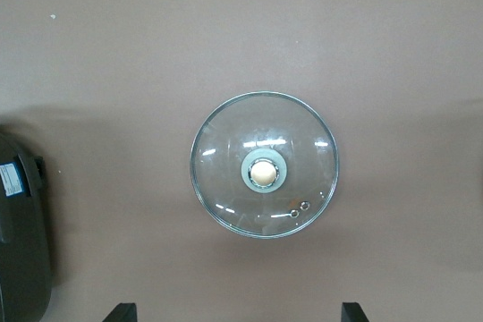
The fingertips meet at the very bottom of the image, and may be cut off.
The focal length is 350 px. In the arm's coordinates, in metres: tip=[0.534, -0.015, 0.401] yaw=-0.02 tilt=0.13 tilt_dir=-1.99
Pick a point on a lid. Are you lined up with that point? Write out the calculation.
Lid: at (264, 163)
Spot straight below the gripper: (267, 172)
Gap right in the picture ≈ -0.004 m
Gap up in the picture ≈ 0.014 m
Picture right, in the arm's axes = (cos(yaw), sin(yaw)) = (cos(-0.02), sin(-0.02)) = (1.000, -0.020)
Picture up, in the arm's axes = (-sin(yaw), cos(yaw)) = (0.020, 1.000)
Move = gap right * picture right + gap up * picture up = -0.004 * (1.000, -0.020) + 0.014 * (0.020, 1.000) = (-0.004, 0.014) m
Goal = tip + move = (0.534, -0.015) + (-0.004, 0.014) = (0.530, -0.001) m
Length of the move = sqrt((-0.004)^2 + 0.014^2) = 0.015 m
Lined up (within 0.02 m)? 0.015 < 0.02, so yes
